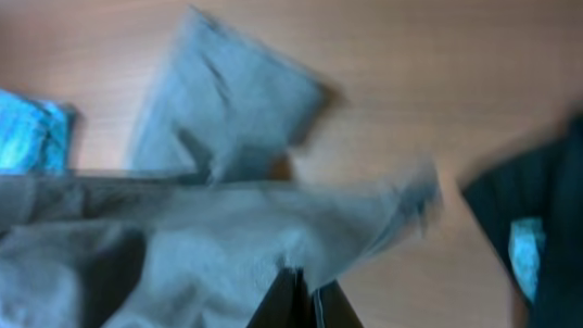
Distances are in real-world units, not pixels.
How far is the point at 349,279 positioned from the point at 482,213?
171 mm

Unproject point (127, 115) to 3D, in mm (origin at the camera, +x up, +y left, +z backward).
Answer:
(82, 275, -598)

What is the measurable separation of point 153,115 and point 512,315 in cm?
55.6

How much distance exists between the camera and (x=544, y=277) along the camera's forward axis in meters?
0.336

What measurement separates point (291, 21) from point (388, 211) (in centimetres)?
30.5

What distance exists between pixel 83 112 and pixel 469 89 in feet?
2.068

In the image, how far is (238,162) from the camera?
505 mm

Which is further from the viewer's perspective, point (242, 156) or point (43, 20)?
point (43, 20)

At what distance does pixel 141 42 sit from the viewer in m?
0.608

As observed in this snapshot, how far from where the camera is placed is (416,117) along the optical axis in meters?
0.420

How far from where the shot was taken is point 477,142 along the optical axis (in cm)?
39.1

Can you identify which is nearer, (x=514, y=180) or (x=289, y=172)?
(x=514, y=180)

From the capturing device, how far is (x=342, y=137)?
452mm

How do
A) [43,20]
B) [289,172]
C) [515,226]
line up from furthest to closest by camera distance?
1. [43,20]
2. [289,172]
3. [515,226]

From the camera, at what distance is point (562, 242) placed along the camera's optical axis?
1.096 ft

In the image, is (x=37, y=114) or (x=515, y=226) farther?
(x=37, y=114)

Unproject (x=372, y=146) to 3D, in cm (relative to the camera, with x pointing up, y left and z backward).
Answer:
(2.3, -10.2, -43.6)

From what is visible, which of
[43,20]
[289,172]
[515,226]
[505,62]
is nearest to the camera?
[515,226]

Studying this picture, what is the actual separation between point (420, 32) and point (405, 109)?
100 mm

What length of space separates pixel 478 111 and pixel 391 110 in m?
0.098

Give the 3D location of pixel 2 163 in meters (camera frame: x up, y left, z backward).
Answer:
(0.001, 0.509, -0.632)

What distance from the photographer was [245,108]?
0.512 metres

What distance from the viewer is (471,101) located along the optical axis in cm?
39.8
